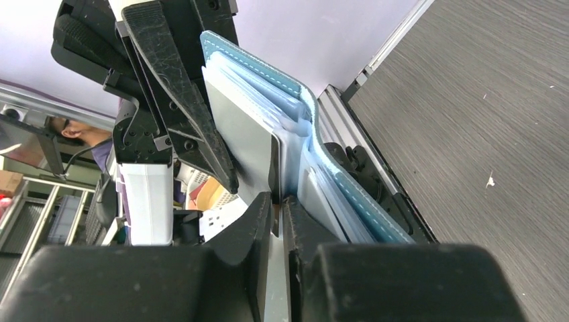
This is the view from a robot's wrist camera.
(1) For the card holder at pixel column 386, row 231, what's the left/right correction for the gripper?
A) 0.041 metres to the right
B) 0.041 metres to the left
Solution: A
